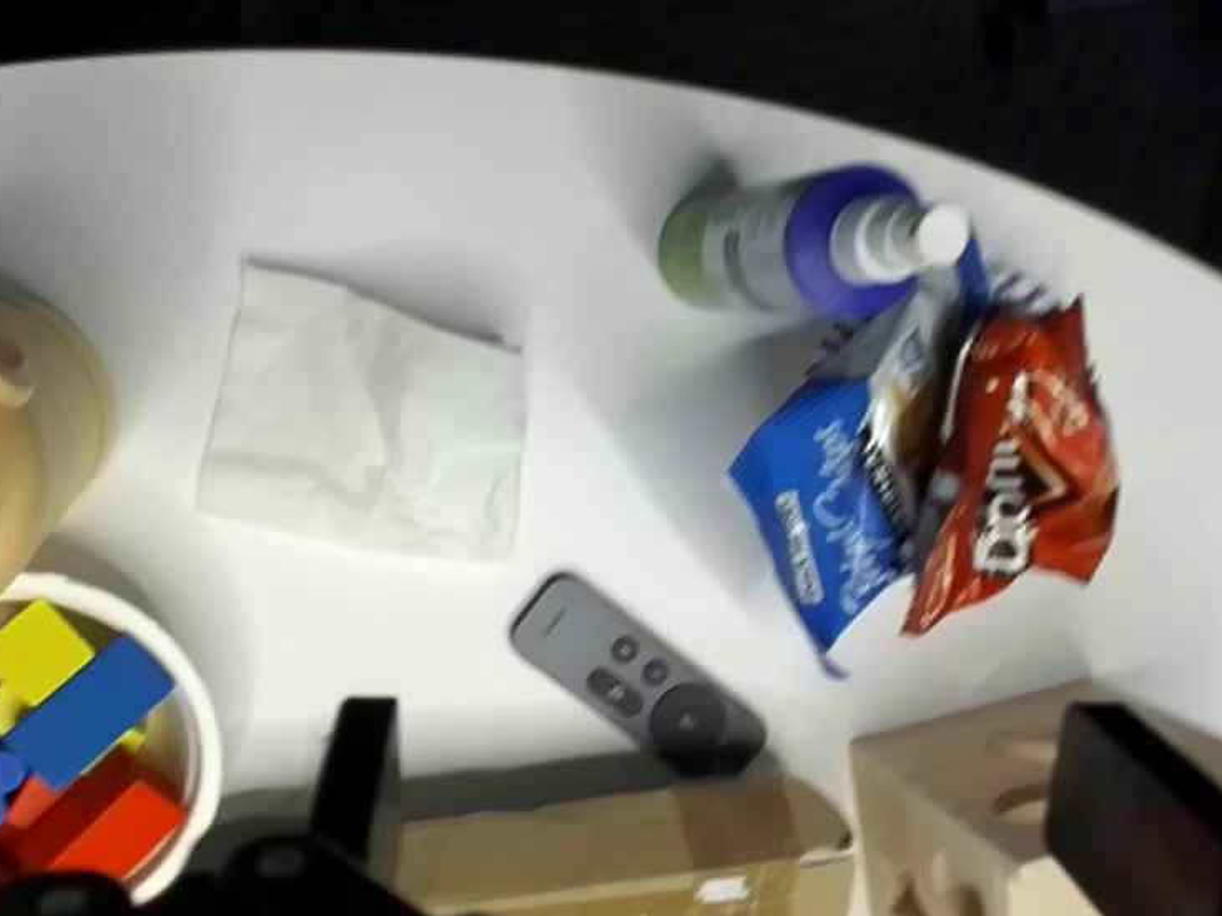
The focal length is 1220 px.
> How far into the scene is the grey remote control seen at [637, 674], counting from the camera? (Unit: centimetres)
57.5 cm
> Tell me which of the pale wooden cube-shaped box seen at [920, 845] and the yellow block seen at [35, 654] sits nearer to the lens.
The yellow block
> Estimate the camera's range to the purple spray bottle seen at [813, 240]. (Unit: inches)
16.2 in
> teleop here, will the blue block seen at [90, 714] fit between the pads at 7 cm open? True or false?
True
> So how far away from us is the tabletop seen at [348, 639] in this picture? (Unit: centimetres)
54.9 cm
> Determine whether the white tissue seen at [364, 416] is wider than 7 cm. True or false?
True
